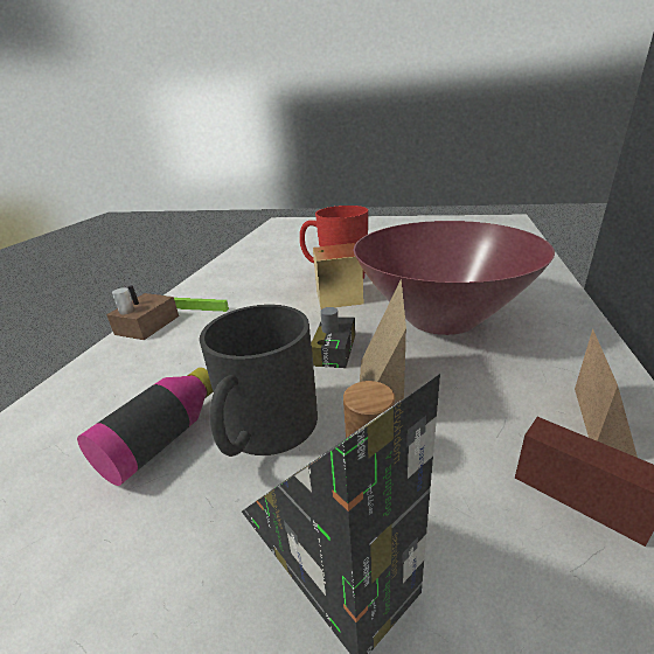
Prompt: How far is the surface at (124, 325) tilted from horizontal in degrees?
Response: 90 degrees

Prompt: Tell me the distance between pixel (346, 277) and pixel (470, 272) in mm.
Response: 181 mm

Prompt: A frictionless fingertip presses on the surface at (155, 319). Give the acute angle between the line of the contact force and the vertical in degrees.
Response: 90 degrees

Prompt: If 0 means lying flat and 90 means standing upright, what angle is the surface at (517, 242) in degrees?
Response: 62 degrees

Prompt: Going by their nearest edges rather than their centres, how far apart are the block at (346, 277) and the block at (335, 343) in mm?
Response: 74 mm

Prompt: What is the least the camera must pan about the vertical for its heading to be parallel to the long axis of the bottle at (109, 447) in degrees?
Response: 32 degrees

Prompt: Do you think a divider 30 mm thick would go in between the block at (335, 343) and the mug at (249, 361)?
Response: Yes

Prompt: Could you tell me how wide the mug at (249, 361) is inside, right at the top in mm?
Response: 85 mm

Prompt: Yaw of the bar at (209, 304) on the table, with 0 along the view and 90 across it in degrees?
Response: 74 degrees

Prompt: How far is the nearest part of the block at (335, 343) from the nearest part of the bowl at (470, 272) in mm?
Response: 46 mm

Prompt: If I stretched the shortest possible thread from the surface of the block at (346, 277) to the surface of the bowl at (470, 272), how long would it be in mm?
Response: 12 mm

